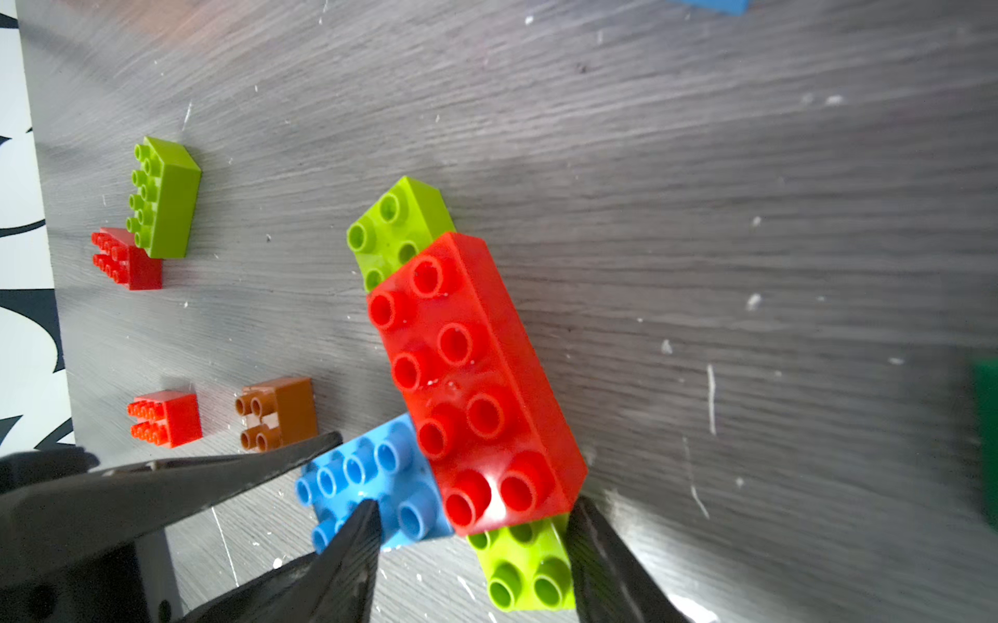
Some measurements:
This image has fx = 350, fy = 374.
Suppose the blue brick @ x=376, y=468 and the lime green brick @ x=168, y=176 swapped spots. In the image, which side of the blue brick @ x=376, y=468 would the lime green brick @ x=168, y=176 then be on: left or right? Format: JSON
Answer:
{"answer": "right"}
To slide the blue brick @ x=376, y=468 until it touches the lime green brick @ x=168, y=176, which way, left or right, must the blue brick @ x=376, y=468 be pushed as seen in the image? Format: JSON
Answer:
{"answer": "left"}
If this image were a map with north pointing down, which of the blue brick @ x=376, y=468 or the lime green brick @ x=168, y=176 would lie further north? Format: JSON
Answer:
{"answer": "the blue brick"}
